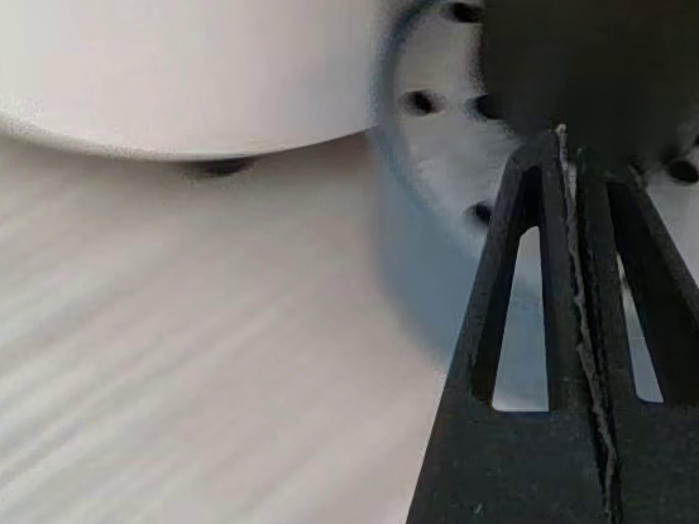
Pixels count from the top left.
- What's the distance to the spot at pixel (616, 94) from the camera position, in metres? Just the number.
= 0.151
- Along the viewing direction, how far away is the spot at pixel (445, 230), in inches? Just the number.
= 6.8
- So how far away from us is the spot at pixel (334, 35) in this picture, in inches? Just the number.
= 7.8
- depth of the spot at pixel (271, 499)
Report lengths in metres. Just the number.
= 0.193
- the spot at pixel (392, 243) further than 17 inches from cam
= no
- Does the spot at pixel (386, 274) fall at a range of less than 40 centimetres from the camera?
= yes
